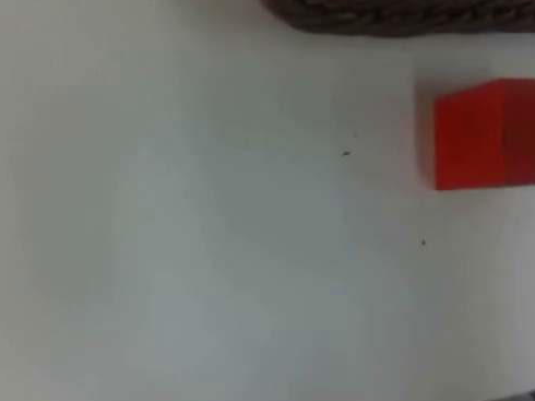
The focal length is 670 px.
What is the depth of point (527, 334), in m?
0.39
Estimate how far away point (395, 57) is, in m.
0.35
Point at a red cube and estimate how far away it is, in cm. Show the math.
Position in the image: (503, 133)
Opposite edges: (503, 79), (505, 185)
Size in the image = sqrt((505 - 503)^2 + (185 - 79)^2) = 106 px
Real size ≈ 5.0 cm
Distance from the camera = focal length * real size / size in the image = 670 * 5.0 / 106 = 31.6 cm
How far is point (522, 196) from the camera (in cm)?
38.1
